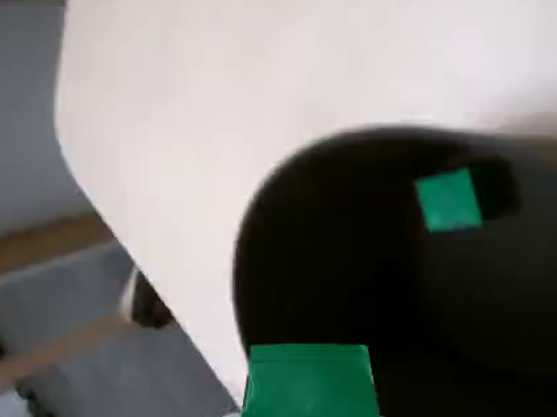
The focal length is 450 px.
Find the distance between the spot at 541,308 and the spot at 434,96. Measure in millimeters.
Looks like 100 millimeters.
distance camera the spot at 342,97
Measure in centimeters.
Its depth is about 23.3 centimeters.
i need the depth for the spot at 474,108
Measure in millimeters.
That's 197 millimeters.
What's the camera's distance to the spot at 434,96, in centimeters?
20.6 centimeters from the camera.
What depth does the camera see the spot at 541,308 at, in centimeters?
Somewhere near 19.5 centimeters.
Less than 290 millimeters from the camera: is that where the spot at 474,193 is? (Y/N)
Y
